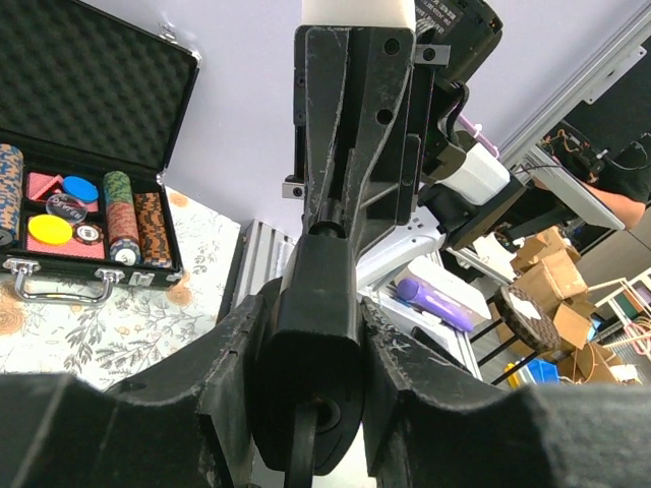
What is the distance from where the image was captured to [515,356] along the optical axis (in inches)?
97.96

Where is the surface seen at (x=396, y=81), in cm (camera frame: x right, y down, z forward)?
(3.3, -7.6, 20.5)

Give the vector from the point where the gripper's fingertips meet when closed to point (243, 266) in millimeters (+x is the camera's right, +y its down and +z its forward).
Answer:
(-137, 20, 609)

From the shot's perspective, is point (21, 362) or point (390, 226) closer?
point (390, 226)

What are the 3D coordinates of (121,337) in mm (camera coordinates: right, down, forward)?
(-254, 116, 533)

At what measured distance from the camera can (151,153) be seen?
71.4 cm

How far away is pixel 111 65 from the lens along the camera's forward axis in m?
0.62

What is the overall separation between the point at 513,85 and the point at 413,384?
2.535ft

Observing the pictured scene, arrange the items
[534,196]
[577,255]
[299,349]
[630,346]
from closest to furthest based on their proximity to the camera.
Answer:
[299,349] → [534,196] → [630,346] → [577,255]

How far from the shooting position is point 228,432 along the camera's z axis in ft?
0.28

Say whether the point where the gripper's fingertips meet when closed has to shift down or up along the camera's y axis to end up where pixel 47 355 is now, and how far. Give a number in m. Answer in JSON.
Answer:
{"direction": "down", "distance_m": 0.101}

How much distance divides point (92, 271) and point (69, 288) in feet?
0.11

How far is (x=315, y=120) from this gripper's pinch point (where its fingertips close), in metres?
0.10

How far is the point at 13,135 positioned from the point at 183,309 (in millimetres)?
340

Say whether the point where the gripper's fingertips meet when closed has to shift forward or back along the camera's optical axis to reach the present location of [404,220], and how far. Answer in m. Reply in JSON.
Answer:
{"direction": "forward", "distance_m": 0.097}

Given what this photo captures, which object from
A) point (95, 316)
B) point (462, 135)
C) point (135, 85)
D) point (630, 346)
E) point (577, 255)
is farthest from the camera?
point (577, 255)

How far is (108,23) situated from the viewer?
0.60 m

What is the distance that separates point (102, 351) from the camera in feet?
1.65

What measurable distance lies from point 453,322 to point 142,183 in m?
0.75

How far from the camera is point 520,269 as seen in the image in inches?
133.88

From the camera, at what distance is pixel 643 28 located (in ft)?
2.16

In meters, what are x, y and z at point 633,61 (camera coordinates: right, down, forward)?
(0.537, -0.319, 0.773)

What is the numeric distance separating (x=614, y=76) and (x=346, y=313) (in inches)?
35.40

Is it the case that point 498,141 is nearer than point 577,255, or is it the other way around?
point 498,141

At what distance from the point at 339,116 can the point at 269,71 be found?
561mm

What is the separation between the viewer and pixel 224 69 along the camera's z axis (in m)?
0.71

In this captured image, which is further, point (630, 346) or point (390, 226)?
point (630, 346)
